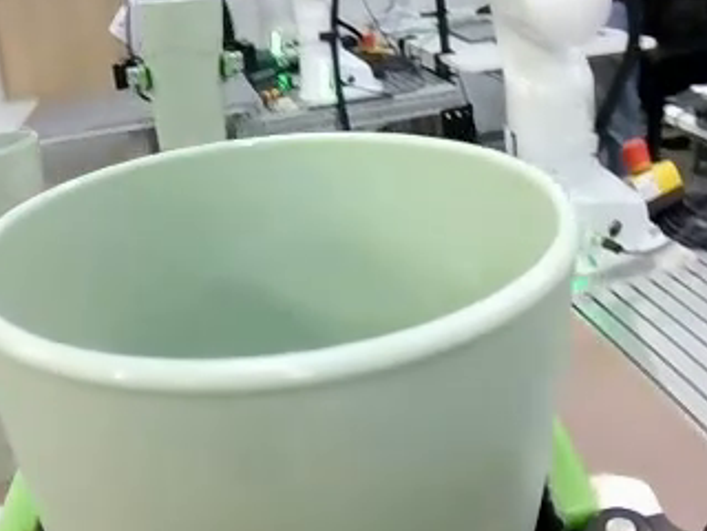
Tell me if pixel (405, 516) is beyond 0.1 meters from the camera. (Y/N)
N
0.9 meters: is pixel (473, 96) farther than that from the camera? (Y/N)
Y
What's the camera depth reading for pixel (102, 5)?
2.28 meters
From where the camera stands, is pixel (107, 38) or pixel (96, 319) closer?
Pixel (96, 319)
